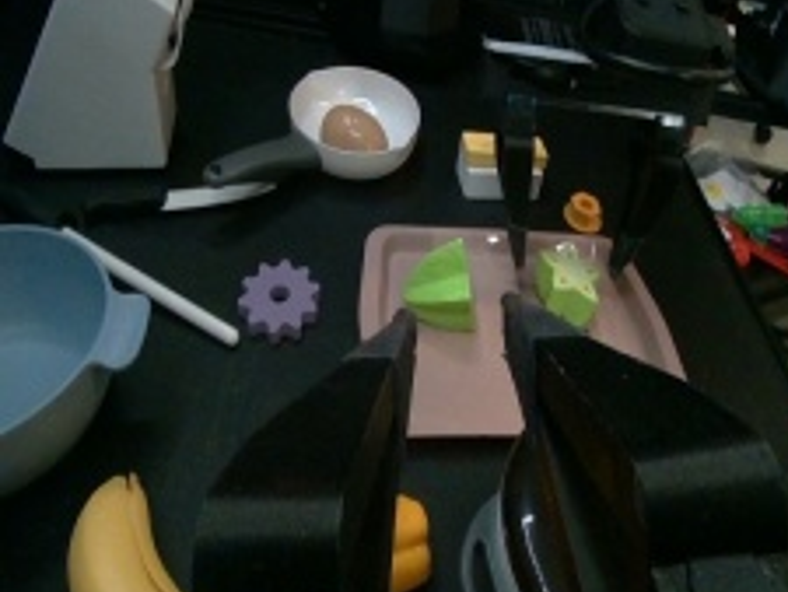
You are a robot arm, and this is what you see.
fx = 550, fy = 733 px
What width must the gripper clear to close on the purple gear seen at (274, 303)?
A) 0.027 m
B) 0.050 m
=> B
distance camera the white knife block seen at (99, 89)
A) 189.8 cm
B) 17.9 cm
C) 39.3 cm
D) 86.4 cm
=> C
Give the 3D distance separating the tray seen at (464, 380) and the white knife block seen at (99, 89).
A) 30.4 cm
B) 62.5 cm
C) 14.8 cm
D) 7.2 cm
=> A
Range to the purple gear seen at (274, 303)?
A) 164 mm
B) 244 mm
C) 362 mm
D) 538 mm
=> C
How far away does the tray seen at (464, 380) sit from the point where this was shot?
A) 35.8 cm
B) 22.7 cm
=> A
